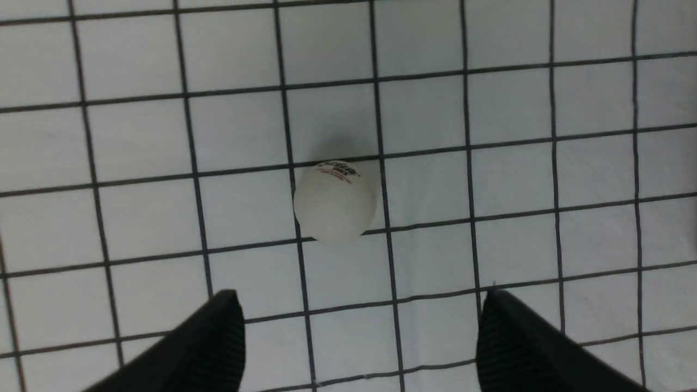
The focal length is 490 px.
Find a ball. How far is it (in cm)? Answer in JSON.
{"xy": [335, 200], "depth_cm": 22.2}
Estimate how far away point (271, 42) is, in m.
0.243
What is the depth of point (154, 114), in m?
0.241
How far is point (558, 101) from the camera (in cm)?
26.3
